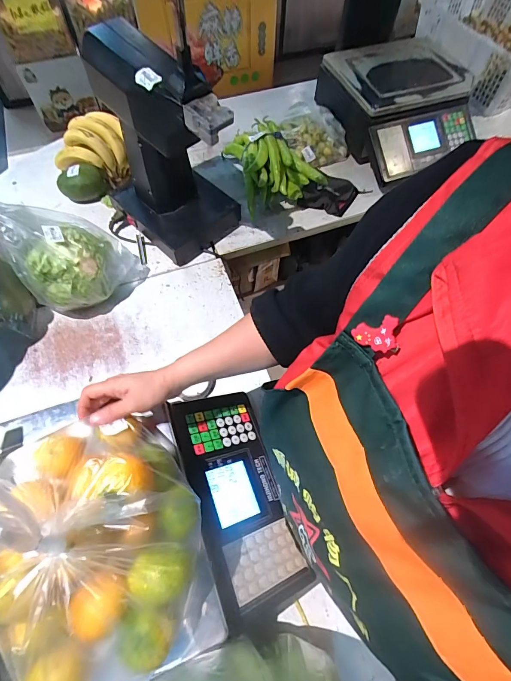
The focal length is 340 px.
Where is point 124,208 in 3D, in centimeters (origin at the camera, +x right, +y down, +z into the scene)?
(-31.8, -32.0, 83.7)

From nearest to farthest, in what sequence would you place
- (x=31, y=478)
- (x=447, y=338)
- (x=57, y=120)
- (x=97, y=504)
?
1. (x=447, y=338)
2. (x=97, y=504)
3. (x=31, y=478)
4. (x=57, y=120)

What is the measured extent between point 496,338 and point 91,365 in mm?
702

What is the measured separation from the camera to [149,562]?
365 millimetres

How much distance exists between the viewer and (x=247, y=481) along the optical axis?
54.8 cm

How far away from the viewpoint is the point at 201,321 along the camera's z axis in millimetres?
768

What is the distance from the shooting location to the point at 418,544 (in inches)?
8.75

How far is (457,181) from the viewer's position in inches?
8.71

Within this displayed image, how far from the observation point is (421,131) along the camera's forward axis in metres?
0.86

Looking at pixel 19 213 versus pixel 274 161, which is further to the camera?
pixel 274 161

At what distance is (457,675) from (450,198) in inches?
12.10

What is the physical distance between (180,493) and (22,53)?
2.35 metres

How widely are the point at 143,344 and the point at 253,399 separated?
0.27 meters

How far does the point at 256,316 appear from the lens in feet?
1.51

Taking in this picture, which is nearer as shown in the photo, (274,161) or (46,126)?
(274,161)

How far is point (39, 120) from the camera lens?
7.190 feet

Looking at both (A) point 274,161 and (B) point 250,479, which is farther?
(A) point 274,161

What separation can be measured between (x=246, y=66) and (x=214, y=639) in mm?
2596

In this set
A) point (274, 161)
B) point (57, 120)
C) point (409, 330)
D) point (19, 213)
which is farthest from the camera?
point (57, 120)

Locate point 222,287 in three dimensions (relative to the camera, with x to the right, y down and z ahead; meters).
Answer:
(-0.078, -0.124, 0.804)

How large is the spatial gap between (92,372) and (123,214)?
15.88 inches

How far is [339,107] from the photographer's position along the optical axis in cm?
89.9
